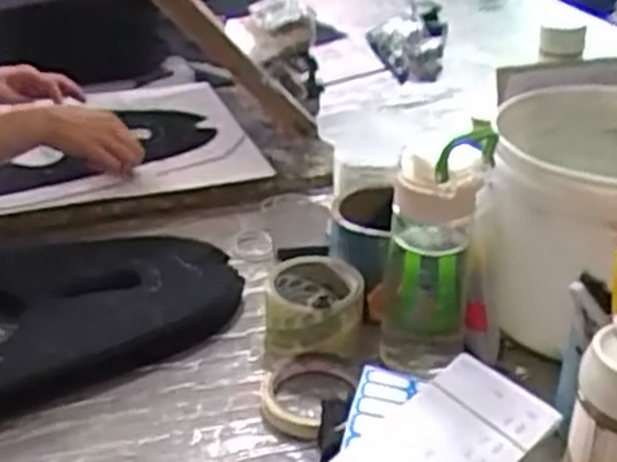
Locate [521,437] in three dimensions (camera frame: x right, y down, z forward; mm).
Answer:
(152, 148, 595)

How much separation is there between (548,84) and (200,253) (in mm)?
392

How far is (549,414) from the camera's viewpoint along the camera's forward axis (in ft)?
1.993

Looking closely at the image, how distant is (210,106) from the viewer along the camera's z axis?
3.901 ft

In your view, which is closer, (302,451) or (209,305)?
(302,451)

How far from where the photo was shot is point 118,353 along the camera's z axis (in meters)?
0.718

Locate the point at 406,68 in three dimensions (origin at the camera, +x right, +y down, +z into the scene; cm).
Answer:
(14.4, -23.8, 121.5)

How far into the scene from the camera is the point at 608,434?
1.758 ft

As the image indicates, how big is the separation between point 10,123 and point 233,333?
37.5cm

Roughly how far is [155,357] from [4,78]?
22.35 inches

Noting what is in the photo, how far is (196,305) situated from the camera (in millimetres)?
785

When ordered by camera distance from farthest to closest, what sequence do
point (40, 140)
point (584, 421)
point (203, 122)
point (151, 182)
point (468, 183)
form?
1. point (203, 122)
2. point (151, 182)
3. point (40, 140)
4. point (468, 183)
5. point (584, 421)

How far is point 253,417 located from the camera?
693 millimetres

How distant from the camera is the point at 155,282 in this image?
2.655 ft

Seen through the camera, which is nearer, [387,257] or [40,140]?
[387,257]

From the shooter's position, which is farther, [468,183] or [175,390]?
[175,390]

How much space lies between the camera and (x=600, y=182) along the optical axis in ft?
2.142

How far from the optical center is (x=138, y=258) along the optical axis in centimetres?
85.3

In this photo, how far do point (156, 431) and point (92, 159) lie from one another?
405 mm

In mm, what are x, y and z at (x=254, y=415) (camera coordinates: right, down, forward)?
(-46, 156, 694)

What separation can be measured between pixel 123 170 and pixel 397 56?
0.444 meters

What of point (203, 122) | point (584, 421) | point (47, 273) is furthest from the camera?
point (203, 122)

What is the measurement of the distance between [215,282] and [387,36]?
1.762 ft
